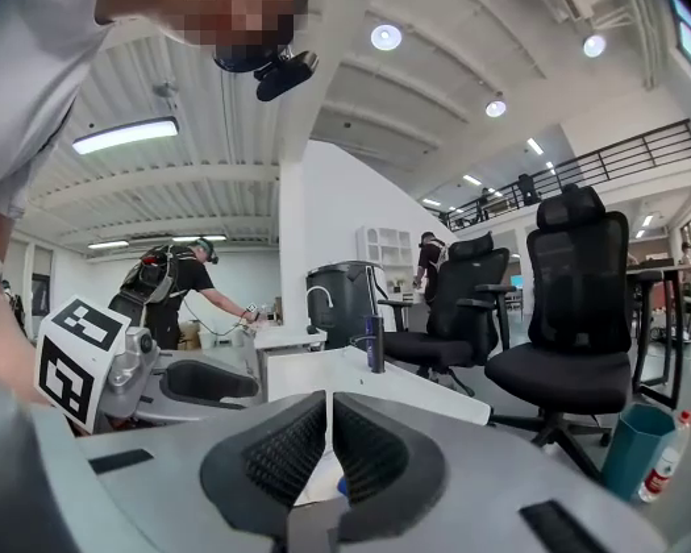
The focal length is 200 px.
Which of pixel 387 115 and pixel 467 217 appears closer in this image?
pixel 387 115

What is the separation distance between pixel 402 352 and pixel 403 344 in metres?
0.045

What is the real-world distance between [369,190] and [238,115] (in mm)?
2491

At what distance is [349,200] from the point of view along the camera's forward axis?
10.901 feet

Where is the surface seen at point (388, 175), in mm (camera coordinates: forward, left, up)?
(6967, -1637, 3757)

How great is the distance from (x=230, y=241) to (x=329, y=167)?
9.866ft

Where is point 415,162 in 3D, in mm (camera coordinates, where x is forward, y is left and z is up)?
(7032, -2731, 4437)

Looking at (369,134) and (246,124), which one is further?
(369,134)

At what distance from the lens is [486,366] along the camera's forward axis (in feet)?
2.043

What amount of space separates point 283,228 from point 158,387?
6.894 ft

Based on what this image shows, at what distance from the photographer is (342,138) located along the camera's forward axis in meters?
5.613

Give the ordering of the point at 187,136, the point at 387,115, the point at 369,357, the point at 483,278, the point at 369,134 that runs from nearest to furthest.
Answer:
1. the point at 369,357
2. the point at 483,278
3. the point at 187,136
4. the point at 387,115
5. the point at 369,134

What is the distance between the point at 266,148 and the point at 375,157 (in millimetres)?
5308

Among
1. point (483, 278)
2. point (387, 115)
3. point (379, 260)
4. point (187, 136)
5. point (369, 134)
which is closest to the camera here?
point (483, 278)

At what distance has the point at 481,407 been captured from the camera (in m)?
0.317

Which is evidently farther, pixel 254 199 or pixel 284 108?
pixel 254 199

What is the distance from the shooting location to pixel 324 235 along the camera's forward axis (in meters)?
3.017

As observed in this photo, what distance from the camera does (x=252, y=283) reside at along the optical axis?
458.9cm

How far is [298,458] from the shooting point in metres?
0.072

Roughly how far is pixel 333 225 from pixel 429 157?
19.694ft

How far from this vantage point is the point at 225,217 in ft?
11.804

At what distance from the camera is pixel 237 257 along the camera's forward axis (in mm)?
4527

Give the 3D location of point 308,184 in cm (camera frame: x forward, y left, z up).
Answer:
(300.9, 57.5, 147.7)
